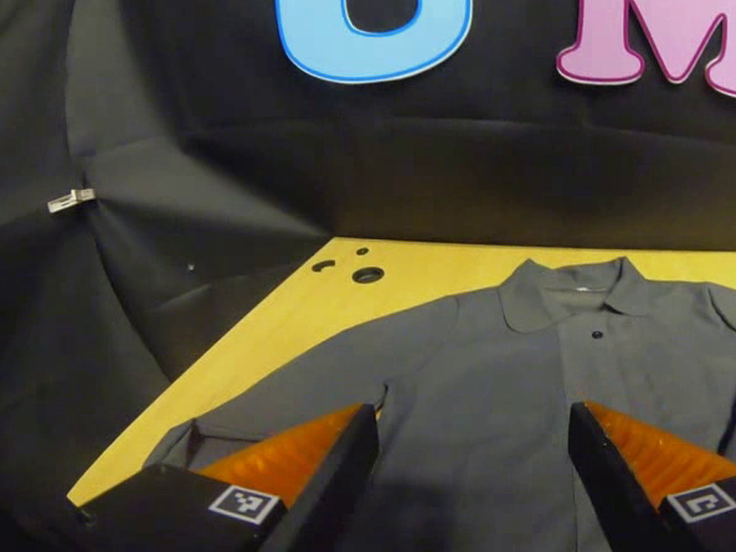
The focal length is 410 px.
3D dist the dark grey long-sleeved shirt @ [534, 398] to the spot at pixel [628, 357] (mm): 120
depth of the wooden table @ [425, 274] (mm): 630
closer to camera (the dark grey long-sleeved shirt @ [534, 398] vs the spot at pixel [461, 484]): spot at pixel [461, 484]
